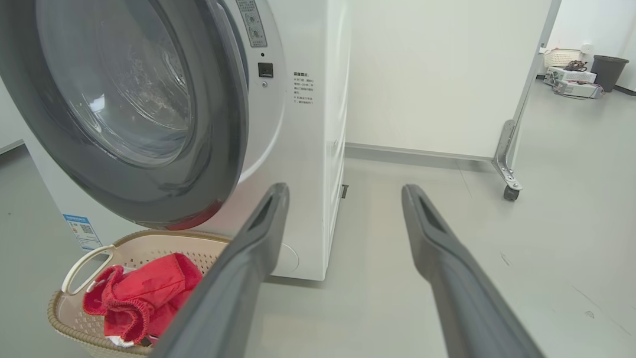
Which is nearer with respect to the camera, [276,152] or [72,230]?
[276,152]

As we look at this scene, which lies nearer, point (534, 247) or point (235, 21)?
point (235, 21)

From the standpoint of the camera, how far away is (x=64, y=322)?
405 millimetres

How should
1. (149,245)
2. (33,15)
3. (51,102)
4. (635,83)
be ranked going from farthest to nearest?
(635,83), (149,245), (51,102), (33,15)

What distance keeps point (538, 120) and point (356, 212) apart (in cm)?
137.5

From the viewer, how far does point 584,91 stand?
1.994m

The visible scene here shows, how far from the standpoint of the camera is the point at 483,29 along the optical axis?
0.761 m

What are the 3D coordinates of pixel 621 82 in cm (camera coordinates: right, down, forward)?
(254.4, -80.5, 217.2)

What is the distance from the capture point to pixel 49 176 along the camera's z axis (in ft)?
1.788

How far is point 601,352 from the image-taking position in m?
0.474

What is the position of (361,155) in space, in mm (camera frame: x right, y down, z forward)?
(169, -90, 1117)

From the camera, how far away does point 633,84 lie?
2054 millimetres

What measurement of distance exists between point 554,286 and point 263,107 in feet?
2.307

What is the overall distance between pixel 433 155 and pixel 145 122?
2.885ft

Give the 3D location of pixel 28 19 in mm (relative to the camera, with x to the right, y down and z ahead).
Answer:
(-403, -221, 388)

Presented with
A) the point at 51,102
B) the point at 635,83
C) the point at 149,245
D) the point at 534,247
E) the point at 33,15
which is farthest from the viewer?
the point at 635,83

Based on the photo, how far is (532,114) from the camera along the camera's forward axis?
5.252 feet

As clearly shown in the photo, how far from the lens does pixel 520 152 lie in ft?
3.833

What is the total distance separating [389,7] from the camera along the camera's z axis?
78.0 cm

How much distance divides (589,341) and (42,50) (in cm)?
102.9

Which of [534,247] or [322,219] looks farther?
[534,247]

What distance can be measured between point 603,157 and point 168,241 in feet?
5.281

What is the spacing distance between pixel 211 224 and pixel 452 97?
783 mm
